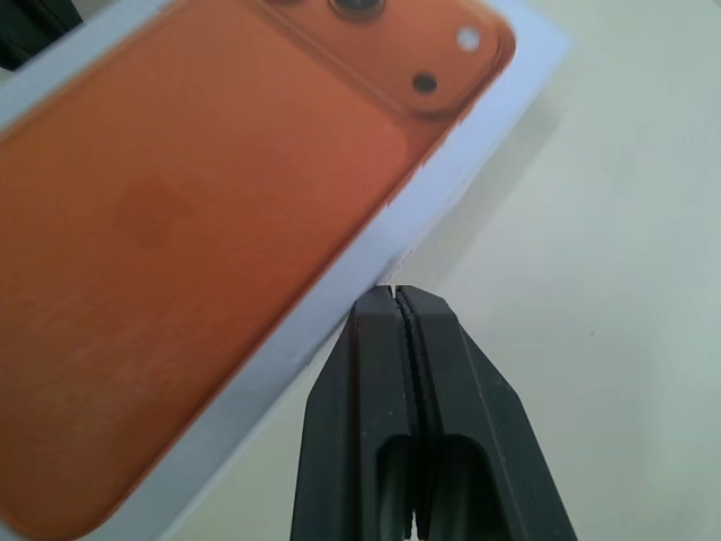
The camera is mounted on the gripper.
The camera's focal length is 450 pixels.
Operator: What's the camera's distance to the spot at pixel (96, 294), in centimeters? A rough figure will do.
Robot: 9 centimeters.
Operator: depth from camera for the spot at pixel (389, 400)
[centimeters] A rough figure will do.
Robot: 6 centimeters.
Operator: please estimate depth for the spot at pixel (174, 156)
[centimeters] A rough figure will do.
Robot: 10 centimeters.
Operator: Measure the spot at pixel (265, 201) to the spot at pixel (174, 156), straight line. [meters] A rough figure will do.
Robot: 0.02 meters.
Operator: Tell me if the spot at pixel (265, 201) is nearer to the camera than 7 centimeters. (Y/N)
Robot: N.
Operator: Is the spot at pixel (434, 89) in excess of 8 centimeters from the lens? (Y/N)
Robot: Y.
